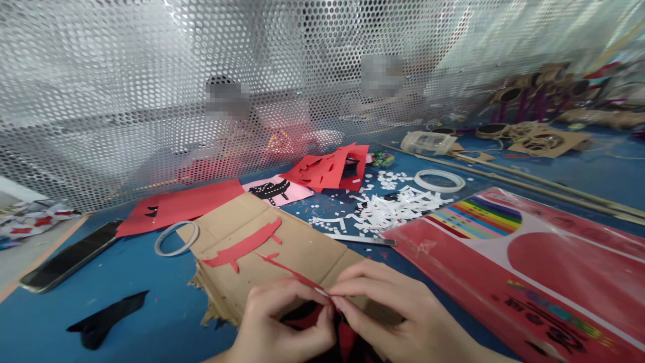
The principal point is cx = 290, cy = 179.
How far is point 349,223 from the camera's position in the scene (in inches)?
12.11

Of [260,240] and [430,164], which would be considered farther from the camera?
[430,164]

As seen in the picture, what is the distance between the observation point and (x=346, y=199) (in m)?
0.367

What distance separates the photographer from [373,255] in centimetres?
25.2

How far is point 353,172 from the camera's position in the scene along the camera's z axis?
452 mm

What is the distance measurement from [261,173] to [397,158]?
436mm

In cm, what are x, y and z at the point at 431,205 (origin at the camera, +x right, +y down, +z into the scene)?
(28.4, 7.0, 32.2)

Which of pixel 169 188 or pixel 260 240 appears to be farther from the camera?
pixel 169 188

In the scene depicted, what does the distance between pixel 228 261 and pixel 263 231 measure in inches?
3.20

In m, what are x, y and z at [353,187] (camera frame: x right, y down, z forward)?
(0.153, 0.026, 0.390)

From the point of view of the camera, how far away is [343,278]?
0.150 meters

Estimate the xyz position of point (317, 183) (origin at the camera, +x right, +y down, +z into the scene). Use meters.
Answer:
(0.064, 0.011, 0.393)

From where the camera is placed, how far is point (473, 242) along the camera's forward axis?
0.246m

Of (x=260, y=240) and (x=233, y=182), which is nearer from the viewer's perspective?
(x=260, y=240)

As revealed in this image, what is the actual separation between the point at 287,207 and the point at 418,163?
0.417 meters

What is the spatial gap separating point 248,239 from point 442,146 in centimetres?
59.3

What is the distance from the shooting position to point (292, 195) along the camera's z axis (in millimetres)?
393

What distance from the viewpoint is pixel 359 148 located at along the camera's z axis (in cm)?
38.0

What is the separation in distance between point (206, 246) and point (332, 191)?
0.305m

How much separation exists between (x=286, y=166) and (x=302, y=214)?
250 millimetres

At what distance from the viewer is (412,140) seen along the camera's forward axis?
0.488 metres
